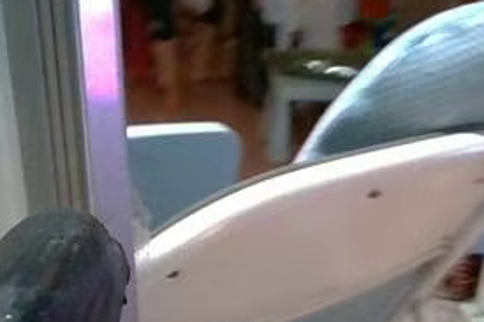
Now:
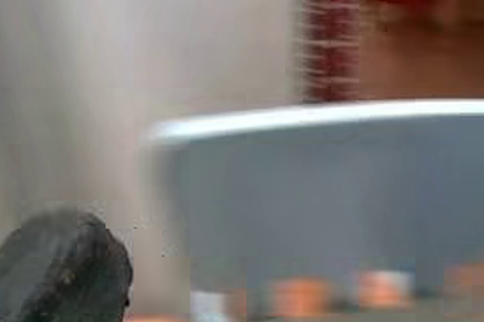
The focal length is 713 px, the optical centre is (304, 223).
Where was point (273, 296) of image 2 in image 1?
hidden
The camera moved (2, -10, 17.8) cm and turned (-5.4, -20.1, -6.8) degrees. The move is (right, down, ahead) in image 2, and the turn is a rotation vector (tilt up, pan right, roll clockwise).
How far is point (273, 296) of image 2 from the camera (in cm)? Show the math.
Same point in image 1: hidden, so can't triangulate
Depth ≈ 72.7 cm
